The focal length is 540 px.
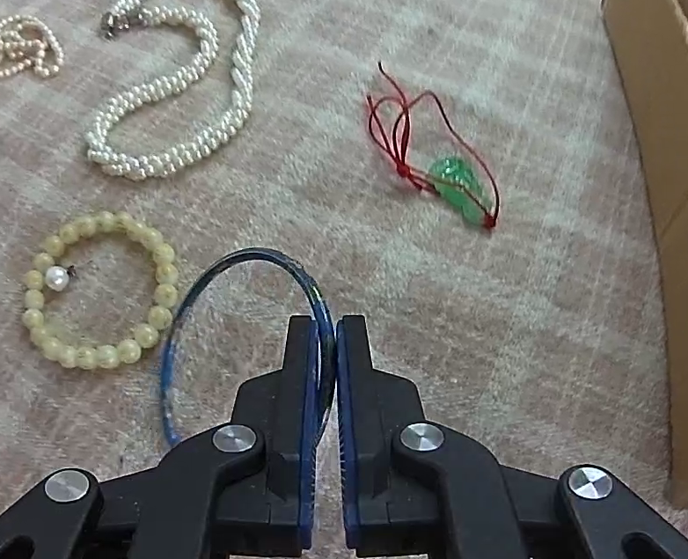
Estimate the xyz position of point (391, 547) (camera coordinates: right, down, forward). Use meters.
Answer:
(0.007, 0.041, 0.074)

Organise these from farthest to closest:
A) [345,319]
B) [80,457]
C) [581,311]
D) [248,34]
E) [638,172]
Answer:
[248,34] → [638,172] → [581,311] → [80,457] → [345,319]

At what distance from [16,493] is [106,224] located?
10.1 cm

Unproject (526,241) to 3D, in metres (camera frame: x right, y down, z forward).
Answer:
(0.064, -0.012, 0.183)

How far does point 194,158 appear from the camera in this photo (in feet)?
0.63

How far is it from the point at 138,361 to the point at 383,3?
19.3 centimetres

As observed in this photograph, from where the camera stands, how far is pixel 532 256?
0.18 metres

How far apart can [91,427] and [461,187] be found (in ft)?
0.49

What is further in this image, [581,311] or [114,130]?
[114,130]

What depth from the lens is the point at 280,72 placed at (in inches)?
8.43

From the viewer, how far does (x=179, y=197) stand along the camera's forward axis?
188 mm

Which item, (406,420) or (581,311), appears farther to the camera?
(581,311)

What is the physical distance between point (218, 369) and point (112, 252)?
0.191ft

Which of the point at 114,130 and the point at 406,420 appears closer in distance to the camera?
the point at 406,420

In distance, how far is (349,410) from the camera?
0.09m

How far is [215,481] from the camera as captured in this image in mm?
73

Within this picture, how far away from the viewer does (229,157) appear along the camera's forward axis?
0.640 ft

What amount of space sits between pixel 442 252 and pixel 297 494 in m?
0.12

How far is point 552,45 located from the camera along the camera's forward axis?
0.23 m

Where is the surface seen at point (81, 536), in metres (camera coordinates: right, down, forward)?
(-0.035, 0.036, 0.062)

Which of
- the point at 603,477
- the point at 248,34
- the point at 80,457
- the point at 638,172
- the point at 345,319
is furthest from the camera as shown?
the point at 248,34

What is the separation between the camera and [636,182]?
195 mm
